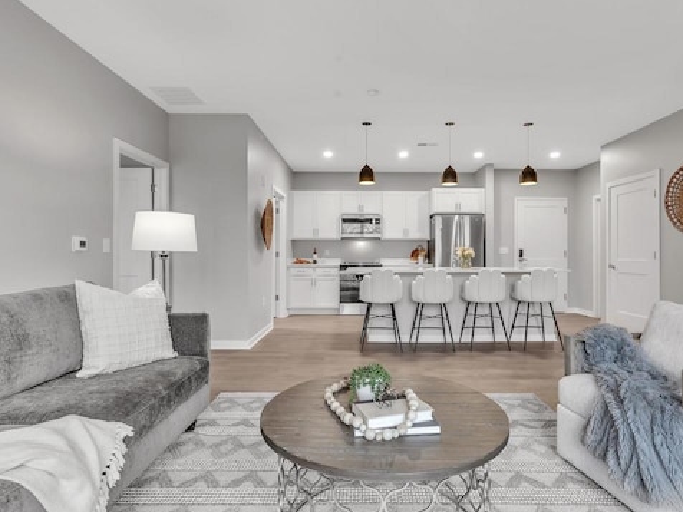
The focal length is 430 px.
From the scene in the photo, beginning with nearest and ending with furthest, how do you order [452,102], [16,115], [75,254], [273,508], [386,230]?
1. [273,508]
2. [16,115]
3. [75,254]
4. [452,102]
5. [386,230]

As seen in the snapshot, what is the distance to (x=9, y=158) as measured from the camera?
269 centimetres

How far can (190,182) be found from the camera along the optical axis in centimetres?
490

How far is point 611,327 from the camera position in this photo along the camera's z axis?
2.22 meters

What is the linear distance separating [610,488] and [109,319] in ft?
8.55

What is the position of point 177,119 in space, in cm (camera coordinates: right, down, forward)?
(-181, -151, 491)

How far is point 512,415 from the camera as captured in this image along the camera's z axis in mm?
2845

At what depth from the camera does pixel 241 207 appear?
15.9 ft

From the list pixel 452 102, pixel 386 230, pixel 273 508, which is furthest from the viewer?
pixel 386 230

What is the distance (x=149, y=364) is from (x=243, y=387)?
47.8 inches

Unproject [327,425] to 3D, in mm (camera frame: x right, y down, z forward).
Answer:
(-45, 605, 1542)

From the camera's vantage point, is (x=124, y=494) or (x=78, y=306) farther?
(x=78, y=306)

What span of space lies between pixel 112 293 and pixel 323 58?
2299 millimetres

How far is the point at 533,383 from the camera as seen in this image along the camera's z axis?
353 centimetres

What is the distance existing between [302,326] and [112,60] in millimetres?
4046

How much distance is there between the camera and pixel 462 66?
11.5 feet

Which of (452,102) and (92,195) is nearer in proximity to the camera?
(92,195)

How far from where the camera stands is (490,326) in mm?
5117

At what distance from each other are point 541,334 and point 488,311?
73cm

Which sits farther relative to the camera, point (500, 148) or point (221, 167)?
point (500, 148)

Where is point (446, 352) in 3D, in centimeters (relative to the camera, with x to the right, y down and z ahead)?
(118, 107, 471)

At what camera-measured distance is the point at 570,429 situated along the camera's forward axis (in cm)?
210

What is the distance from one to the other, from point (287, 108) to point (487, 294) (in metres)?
2.95
